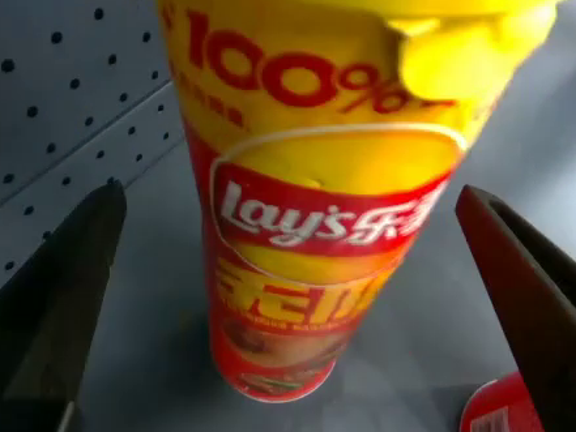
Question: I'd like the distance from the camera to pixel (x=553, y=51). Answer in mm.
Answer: 394 mm

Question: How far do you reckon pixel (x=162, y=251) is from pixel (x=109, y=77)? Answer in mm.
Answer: 106 mm

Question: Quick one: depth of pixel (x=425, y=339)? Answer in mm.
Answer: 227 mm

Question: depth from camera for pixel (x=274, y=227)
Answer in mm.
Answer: 82 mm

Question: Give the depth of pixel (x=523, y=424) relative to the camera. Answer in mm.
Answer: 160 mm

